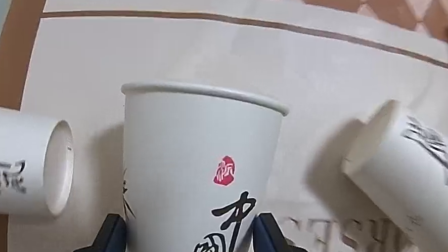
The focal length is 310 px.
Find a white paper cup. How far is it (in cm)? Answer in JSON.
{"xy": [201, 190], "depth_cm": 10.2}
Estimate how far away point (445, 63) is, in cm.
18.7
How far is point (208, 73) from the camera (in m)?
0.19
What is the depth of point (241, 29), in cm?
19.2
